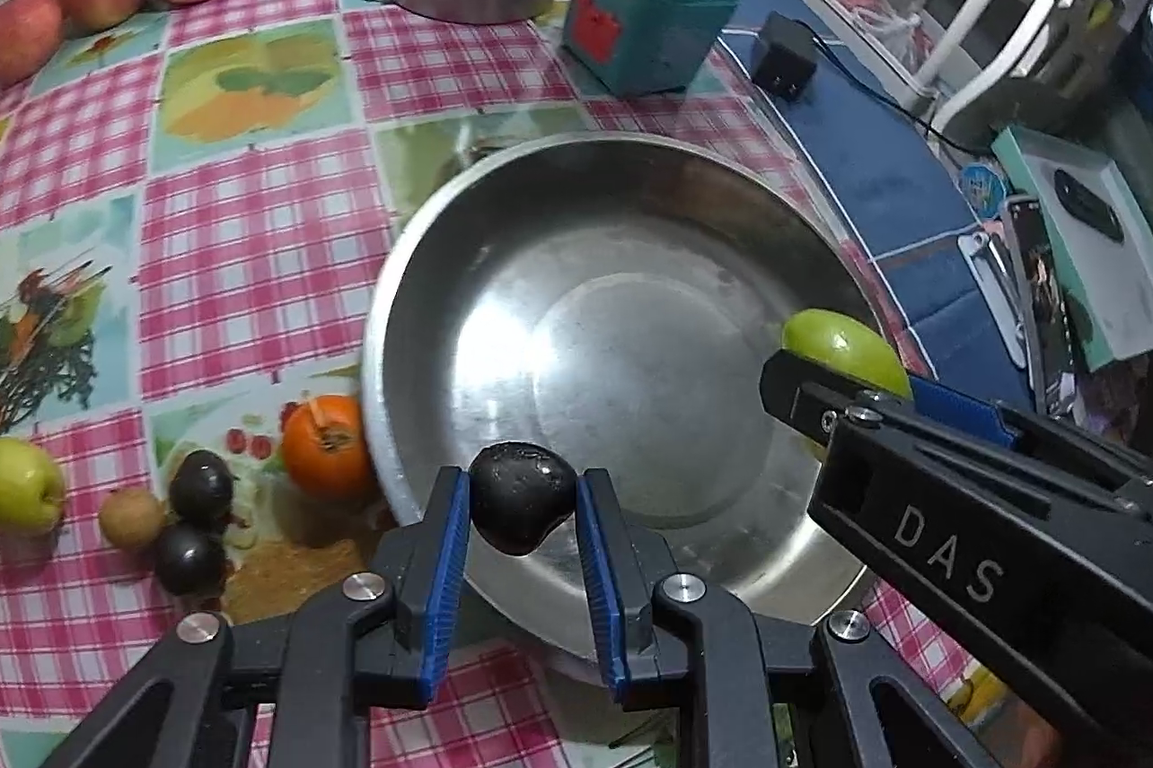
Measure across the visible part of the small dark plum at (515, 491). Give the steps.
Real span: about 2.5 cm
Edges: (478, 454), (553, 529)
Apparent span = sqrt((553 - 478)^2 + (529 - 454)^2) = 106 px
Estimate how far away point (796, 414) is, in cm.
12.5
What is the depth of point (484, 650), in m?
0.174
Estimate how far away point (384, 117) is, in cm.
27.1
